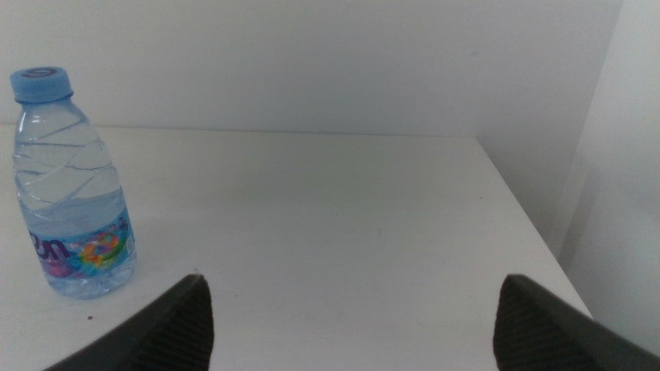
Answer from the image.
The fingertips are 6.4in off the table.
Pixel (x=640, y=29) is 6.4in above the table.
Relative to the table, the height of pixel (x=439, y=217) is 0.0in.
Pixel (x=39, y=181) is 4.0in above the table.
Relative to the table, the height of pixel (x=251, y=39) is 5.0in.
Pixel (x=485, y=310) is 0.0in above the table.
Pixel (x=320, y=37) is 5.2in above the table.
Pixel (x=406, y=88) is 2.7in above the table.
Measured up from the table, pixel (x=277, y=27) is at 5.6in.
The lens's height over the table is 9.7in.
